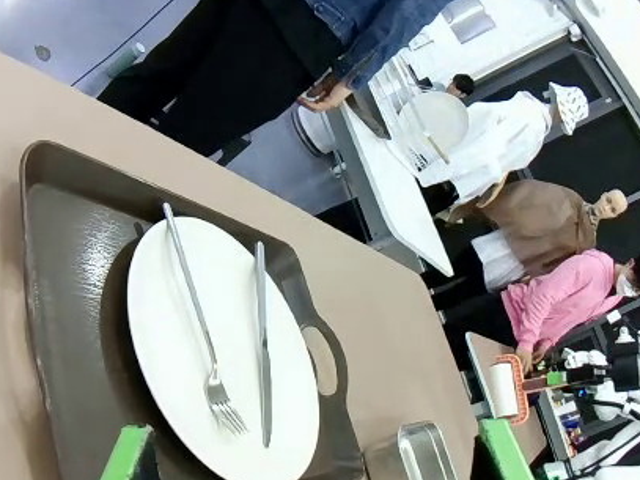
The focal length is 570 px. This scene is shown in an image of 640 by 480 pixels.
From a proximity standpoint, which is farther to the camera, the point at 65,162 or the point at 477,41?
the point at 477,41

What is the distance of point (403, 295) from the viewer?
3.707 feet

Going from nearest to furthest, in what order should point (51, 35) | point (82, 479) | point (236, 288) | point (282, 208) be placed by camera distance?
point (82, 479), point (236, 288), point (282, 208), point (51, 35)

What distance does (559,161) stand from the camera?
170.97 inches

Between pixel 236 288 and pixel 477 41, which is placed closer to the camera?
pixel 236 288

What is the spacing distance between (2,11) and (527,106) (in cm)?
227.5

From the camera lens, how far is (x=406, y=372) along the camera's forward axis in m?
0.929

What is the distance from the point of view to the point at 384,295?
101.7cm

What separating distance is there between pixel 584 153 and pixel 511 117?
2.065 m

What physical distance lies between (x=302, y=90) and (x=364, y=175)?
303 mm

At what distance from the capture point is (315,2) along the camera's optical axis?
1076 mm

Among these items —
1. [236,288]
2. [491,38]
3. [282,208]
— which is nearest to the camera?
[236,288]

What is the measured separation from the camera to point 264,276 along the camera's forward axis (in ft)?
1.957

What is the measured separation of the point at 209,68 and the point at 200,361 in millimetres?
901

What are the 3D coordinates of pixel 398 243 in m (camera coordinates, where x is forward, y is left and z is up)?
(1.466, -0.203, -0.007)

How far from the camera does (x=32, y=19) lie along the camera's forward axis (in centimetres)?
173.6

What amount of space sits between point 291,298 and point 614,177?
4.221 metres

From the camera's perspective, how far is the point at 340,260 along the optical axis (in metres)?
0.897

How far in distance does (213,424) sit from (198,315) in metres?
0.090

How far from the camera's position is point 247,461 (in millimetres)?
440

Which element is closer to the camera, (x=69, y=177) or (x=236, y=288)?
(x=69, y=177)

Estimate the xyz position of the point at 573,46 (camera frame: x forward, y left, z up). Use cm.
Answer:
(422.7, -207.9, 161.7)

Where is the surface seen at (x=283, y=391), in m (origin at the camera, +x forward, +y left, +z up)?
(0.536, 0.035, -0.145)
